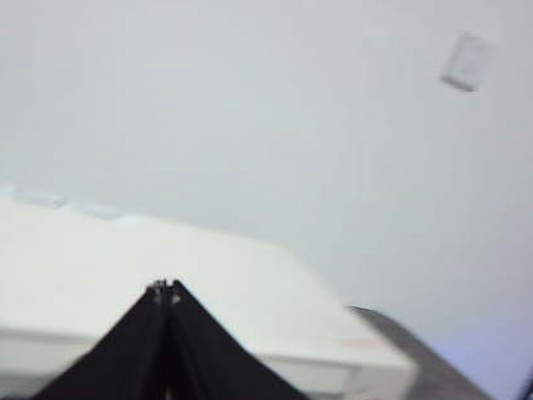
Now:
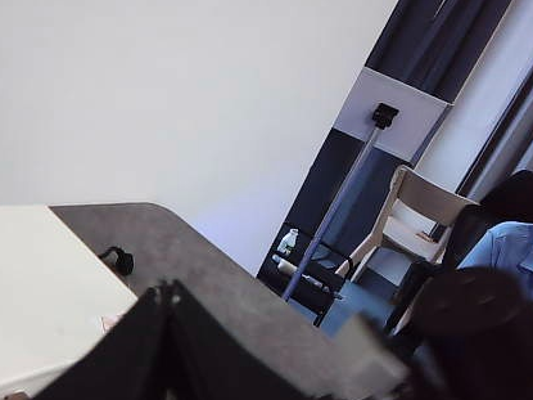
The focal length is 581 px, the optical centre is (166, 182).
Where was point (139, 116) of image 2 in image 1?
[369, 211]
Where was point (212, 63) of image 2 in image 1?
[452, 165]
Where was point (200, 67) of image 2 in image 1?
[438, 168]
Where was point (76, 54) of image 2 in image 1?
[311, 142]
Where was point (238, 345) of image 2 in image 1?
on the gripper
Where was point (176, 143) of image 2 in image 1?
[407, 247]
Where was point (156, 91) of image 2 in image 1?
[388, 188]
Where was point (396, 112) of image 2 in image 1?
out of view
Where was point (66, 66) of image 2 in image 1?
[300, 152]
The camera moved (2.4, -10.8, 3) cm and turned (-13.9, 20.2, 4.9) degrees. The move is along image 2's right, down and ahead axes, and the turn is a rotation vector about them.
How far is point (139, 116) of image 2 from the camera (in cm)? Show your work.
Same point in image 1: (369, 211)
Lens distortion: small
Corrected for the turn = (369, 211) rotated by (13.9, -20.2, -4.9) degrees = (153, 61)
Parallax in y = 61 - 116 = -55 px
Pixels from centre = 61 - 182 = -121 px
Depth = (focal length × move down - pixels from centre × move ahead) / parallax = (581 × (-10.8) - (-121) × 3) / (-55) = (-6274.8 - (-363)) / (-55) = -5911.8 / (-55) = 107.5 cm
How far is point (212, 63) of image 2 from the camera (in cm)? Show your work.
Same point in image 1: (452, 165)
Lens distortion: small
Corrected for the turn = (452, 165) rotated by (13.9, -20.2, -4.9) degrees = (225, 13)
Parallax in y = 13 - 63 = -50 px
Pixels from centre = 13 - 182 = -169 px
Depth = (focal length × move down - pixels from centre × move ahead) / parallax = (581 × (-10.8) - (-169) × 3) / (-50) = (-6274.8 - (-507)) / (-50) = -5767.8 / (-50) = 115.4 cm
